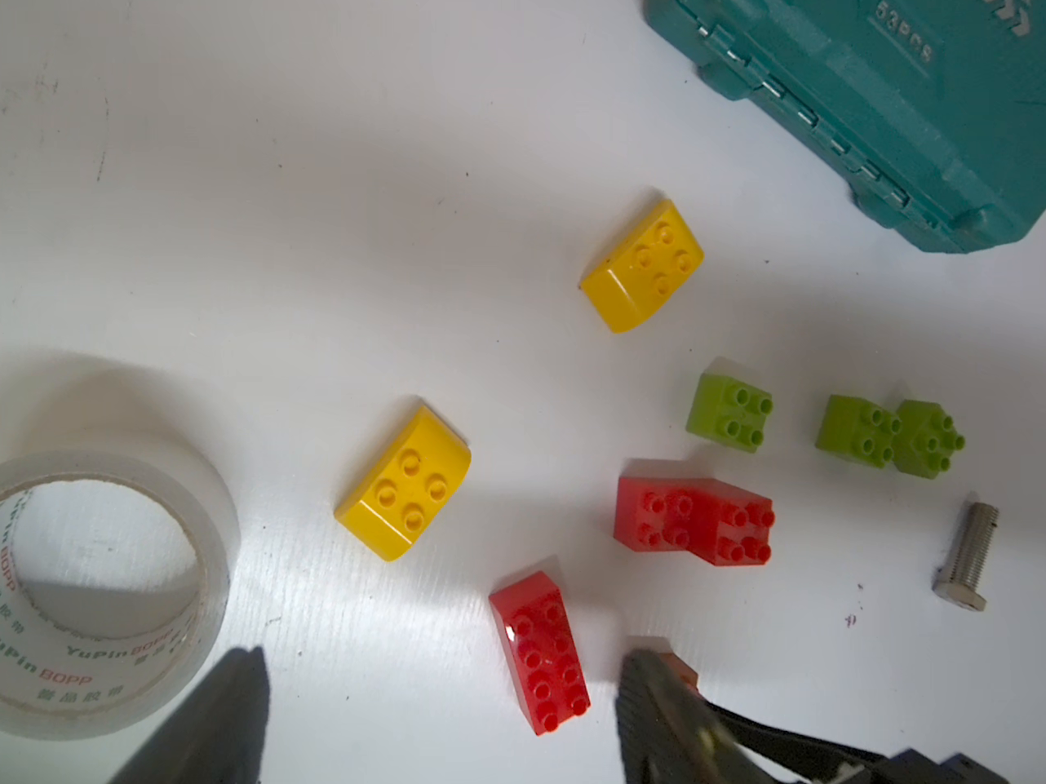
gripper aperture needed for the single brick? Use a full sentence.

A gripper closing on the single brick needs an opening of about 3.7 centimetres.

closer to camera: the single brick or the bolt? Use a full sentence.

Between the single brick and the bolt, the one more in the foreground is the single brick.

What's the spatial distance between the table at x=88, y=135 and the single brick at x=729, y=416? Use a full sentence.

Measured in 3D, the distance from the table to the single brick is 31.3 centimetres.

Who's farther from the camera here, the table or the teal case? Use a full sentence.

Comparing how far the table and the teal case are from the camera, the farther is the teal case.

